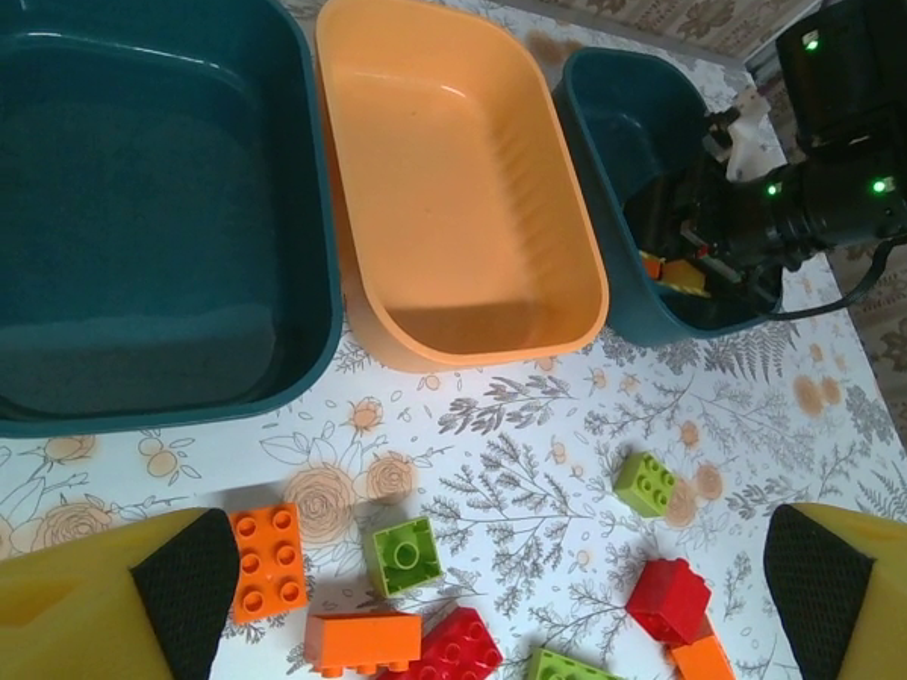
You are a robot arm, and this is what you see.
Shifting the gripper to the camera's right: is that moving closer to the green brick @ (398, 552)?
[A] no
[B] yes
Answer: [A]
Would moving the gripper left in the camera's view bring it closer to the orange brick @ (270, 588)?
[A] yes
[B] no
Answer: [A]
